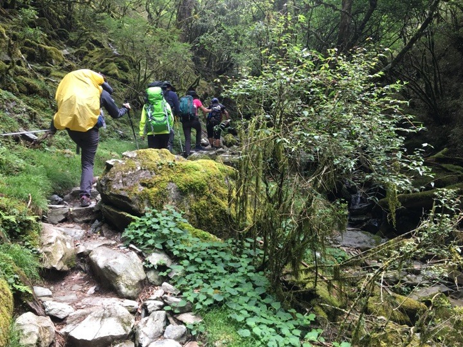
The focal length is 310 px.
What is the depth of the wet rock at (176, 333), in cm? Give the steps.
Edges: (163, 335), (187, 335)
Real size: about 27.8 cm
Size in pixels = 187 - 163 = 24 px
Distance = focal length * real size / size in pixels = 310 * 27.8 / 24 = 359.1 cm
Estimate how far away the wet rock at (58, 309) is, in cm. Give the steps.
Edges: (43, 305), (74, 310)
Real size: about 35.4 cm
Size in pixels = sqrt((74 - 43)^2 + (310 - 305)^2) = 31 px
Distance = focal length * real size / size in pixels = 310 * 35.4 / 31 = 354.0 cm
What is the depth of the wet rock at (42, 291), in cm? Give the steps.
Edges: (33, 291), (51, 291)
Real size: about 21.5 cm
Size in pixels = 51 - 33 = 18 px
Distance = focal length * real size / size in pixels = 310 * 21.5 / 18 = 370.3 cm
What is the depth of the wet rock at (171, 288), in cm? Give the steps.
Edges: (161, 284), (178, 294)
Real size: about 26.6 cm
Size in pixels = sqrt((178 - 161)^2 + (294 - 284)^2) = 20 px
Distance = focal length * real size / size in pixels = 310 * 26.6 / 20 = 412.3 cm
